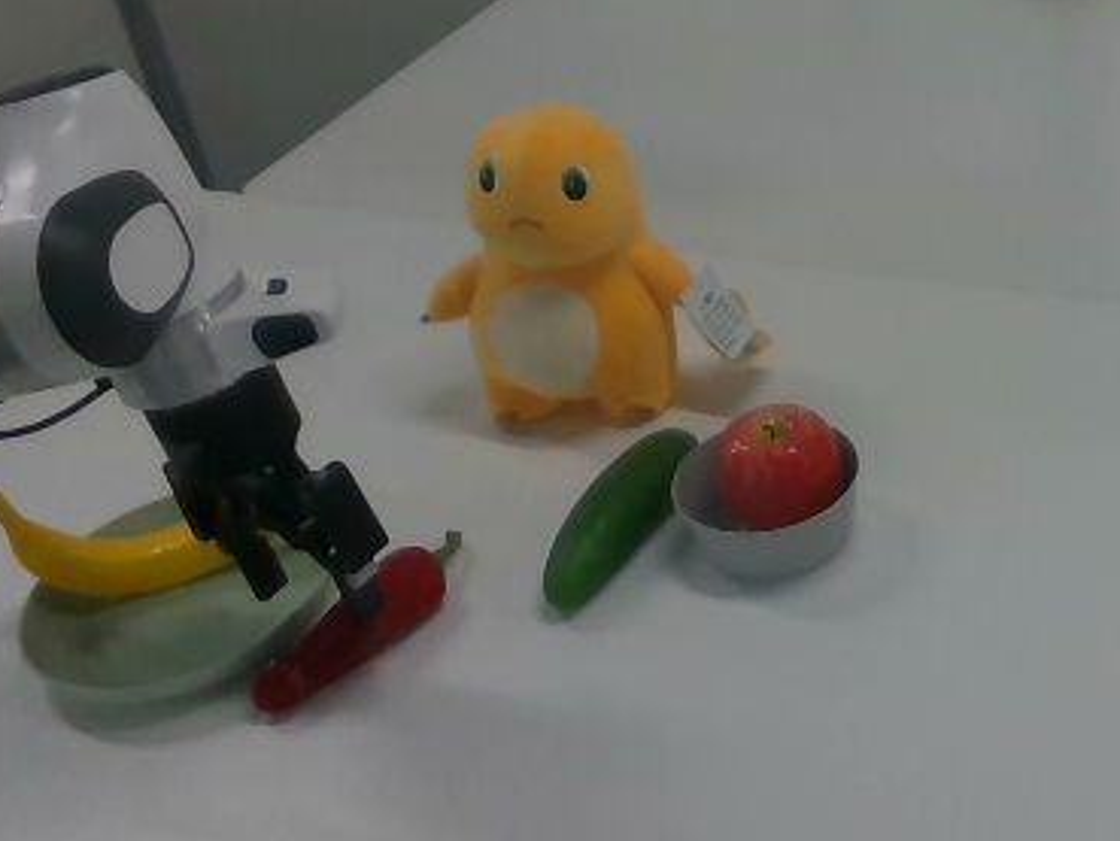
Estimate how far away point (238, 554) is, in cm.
111.9
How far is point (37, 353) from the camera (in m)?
0.877
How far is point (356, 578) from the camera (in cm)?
106.4
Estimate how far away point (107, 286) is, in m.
0.878
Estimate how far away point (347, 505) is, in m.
1.038
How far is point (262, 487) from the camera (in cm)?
104.9
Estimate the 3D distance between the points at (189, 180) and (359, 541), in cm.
22.3
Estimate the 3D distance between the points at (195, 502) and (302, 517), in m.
0.087
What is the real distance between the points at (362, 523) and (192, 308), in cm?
15.7
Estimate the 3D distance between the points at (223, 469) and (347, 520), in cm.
7.4
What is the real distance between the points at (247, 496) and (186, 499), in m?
0.065
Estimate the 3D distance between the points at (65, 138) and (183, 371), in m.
0.143
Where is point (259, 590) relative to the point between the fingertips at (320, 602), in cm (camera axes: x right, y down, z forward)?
-4.2, -0.5, 1.7
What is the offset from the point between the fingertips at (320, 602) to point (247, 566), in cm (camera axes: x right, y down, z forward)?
-4.7, -2.1, 0.8
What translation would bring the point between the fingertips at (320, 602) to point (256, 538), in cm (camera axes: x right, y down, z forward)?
-4.3, -3.7, 1.3
